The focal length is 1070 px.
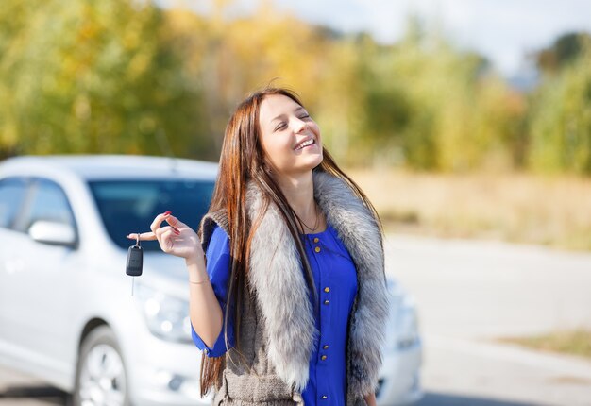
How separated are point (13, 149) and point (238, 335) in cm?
3672

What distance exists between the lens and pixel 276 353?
2.94 m

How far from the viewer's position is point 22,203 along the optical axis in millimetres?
7426

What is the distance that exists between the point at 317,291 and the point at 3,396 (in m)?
4.91

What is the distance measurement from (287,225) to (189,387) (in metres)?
2.81

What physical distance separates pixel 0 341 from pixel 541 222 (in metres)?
18.0

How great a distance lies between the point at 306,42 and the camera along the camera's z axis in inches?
2692

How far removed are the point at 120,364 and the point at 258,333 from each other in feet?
9.97

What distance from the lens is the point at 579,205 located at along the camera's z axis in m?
23.4

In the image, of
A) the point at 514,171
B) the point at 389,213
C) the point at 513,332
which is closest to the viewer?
the point at 513,332

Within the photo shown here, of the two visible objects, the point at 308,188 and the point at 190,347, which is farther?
the point at 190,347

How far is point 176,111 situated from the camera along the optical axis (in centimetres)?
3009

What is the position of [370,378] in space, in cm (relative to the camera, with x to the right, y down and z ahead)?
(22, 52, 314)

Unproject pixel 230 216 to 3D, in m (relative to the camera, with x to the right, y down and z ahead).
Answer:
(-0.19, 0.04, 3.06)

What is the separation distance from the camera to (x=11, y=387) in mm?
7668

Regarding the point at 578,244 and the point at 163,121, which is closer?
the point at 578,244

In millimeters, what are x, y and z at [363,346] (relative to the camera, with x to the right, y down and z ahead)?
(197, 417, 3113)

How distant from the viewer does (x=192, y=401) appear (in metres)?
5.58

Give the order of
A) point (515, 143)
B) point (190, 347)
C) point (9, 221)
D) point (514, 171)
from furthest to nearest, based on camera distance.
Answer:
point (515, 143)
point (514, 171)
point (9, 221)
point (190, 347)

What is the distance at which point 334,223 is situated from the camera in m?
3.24

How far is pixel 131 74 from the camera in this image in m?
25.4

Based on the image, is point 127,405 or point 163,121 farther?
point 163,121

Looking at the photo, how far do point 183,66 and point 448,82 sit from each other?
61.8ft
